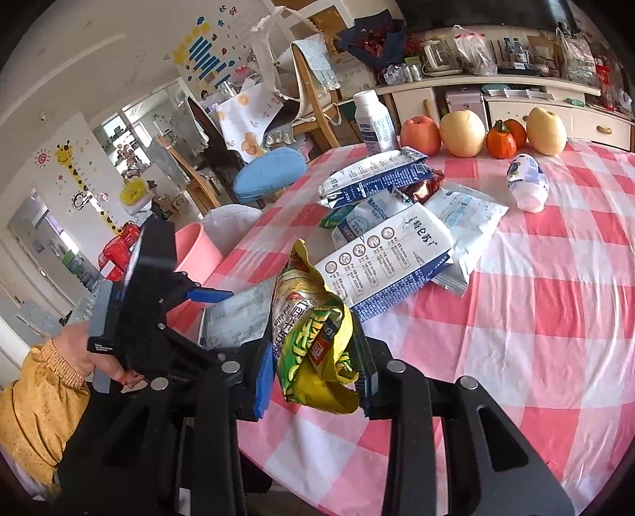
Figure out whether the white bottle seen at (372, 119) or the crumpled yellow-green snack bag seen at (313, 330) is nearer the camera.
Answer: the crumpled yellow-green snack bag
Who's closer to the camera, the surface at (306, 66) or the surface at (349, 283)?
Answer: the surface at (349, 283)
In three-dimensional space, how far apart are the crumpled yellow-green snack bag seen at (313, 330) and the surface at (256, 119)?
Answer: 1494 millimeters
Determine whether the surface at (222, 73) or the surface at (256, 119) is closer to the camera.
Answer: the surface at (256, 119)
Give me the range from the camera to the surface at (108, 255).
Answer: 2161 millimeters
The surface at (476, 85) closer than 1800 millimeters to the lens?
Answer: yes
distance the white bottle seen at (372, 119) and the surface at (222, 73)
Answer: 2367 millimeters
